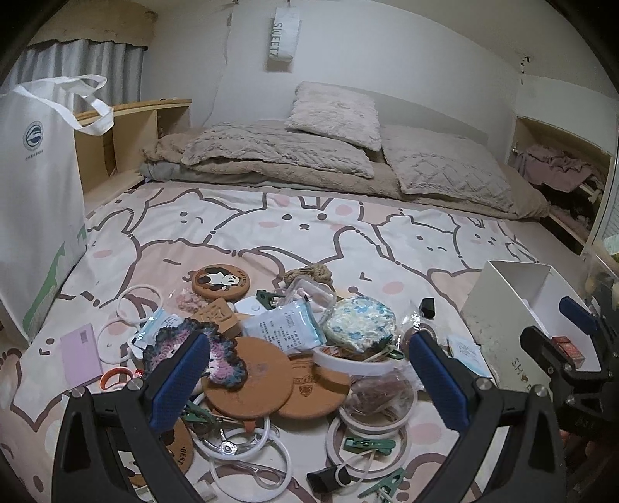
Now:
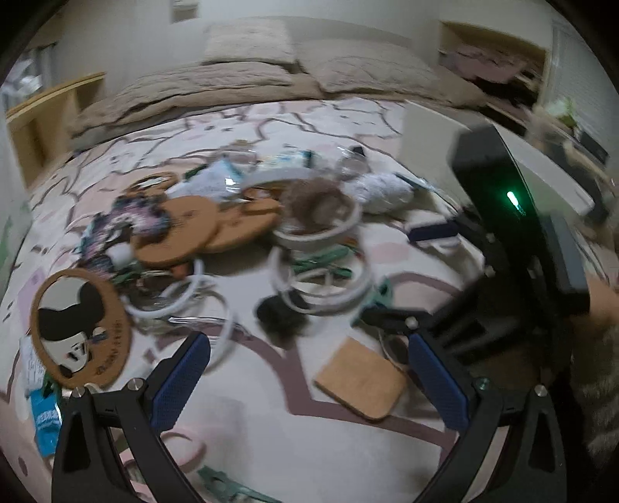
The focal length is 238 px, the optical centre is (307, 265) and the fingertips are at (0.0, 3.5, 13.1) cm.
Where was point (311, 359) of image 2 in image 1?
out of view
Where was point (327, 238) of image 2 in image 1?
[382, 431]
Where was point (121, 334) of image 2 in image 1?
[185, 456]
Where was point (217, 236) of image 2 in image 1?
[288, 402]
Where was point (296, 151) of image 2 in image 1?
[372, 301]
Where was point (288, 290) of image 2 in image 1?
[338, 466]
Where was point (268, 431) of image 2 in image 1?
out of view
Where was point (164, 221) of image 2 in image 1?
[239, 373]
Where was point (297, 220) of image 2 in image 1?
[361, 406]
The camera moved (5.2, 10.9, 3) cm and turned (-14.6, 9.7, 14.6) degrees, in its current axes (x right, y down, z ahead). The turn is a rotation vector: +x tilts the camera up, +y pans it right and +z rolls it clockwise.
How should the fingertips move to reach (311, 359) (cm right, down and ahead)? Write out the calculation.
In image 1: out of view, so can't triangulate
Depth by eye ≈ 15.5 cm
Right of the camera ≈ 0.3 cm
Down from the camera ≈ 6.5 cm
From the fingertips = (right, down, depth) - fingertips = (0.3, 6.5, 15.5) - (0.0, 3.5, 13.1) = (0.3, 3.0, 2.4) cm
Is that point where the fingertips would close? no
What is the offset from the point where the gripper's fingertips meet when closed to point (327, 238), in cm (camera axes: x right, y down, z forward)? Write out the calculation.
In image 1: (382, 431)
Lens distortion: too large to triangulate
Depth by eye ≈ 19.1 cm
Right of the camera = (x - centre x) × depth / focal length = (327 - 307) × 19.1 / 238 = 1.6 cm
Down from the camera = (y - centre y) × depth / focal length = (238 - 265) × 19.1 / 238 = -2.2 cm
From the fingertips = (right, down, depth) - fingertips = (1.6, -2.2, 19.1) - (0.0, 3.5, 13.1) = (1.6, -5.7, 6.0) cm
Is that point where the fingertips would close? no
